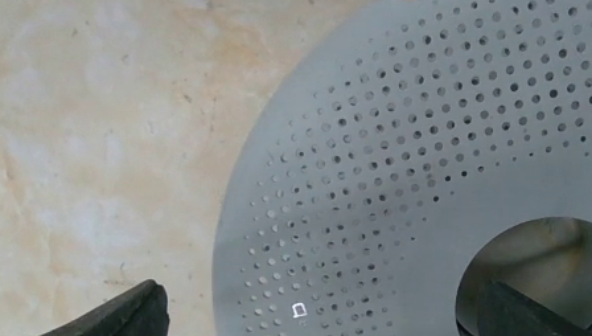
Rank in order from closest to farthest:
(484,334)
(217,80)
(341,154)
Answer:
(484,334) < (341,154) < (217,80)

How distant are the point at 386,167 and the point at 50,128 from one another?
0.503ft

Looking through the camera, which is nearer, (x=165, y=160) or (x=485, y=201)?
(x=485, y=201)

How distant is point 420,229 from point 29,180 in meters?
0.17

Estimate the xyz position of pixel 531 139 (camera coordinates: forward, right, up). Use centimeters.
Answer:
(14.8, 6.3, 0.8)

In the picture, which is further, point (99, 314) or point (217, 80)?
point (217, 80)

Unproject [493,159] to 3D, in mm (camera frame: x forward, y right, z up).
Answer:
(151, 53, 2)

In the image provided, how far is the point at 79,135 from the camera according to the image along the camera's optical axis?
24.2 centimetres

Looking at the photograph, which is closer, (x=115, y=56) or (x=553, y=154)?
(x=553, y=154)

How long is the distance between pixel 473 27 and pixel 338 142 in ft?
0.15

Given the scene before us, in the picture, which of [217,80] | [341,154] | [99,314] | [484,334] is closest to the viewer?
[99,314]

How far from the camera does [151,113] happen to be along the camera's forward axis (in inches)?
9.26

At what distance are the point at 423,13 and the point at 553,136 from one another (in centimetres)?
4.7

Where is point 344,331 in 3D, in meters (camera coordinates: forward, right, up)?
(0.166, 0.014, -0.048)

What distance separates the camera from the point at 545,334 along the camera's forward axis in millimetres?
99

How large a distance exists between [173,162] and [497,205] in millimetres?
134

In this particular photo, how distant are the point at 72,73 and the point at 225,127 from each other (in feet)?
0.21

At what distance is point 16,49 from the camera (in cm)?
24.0

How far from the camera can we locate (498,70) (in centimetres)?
14.7

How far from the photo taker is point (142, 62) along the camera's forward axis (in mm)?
232

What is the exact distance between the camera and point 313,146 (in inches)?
6.23

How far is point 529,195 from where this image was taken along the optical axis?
0.15m

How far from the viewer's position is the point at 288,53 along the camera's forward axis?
222 mm
